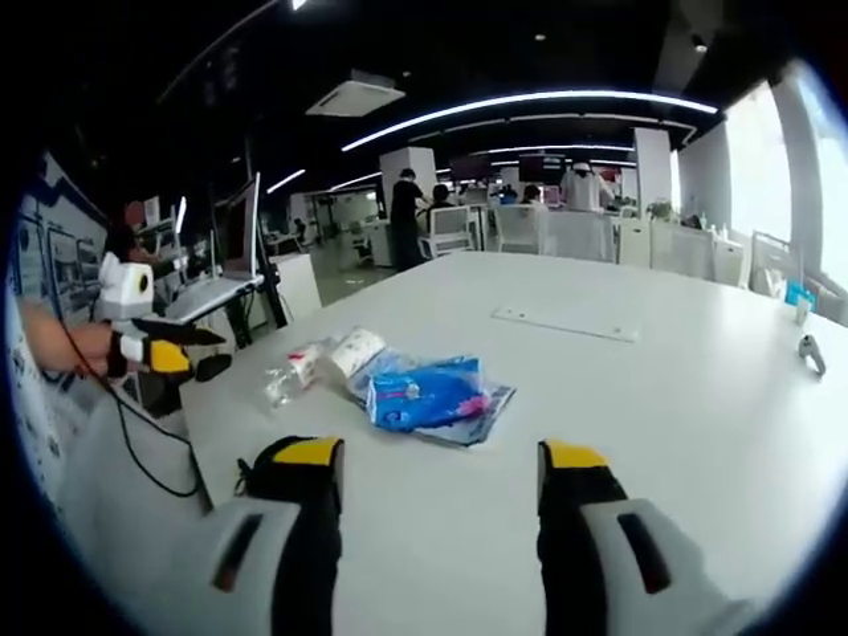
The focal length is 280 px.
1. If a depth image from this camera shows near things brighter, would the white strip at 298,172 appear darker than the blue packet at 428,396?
Yes.
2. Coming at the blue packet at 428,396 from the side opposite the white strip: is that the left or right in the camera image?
Right.
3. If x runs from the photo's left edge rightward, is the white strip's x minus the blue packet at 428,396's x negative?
Yes.
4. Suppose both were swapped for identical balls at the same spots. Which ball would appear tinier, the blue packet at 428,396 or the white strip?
The white strip.
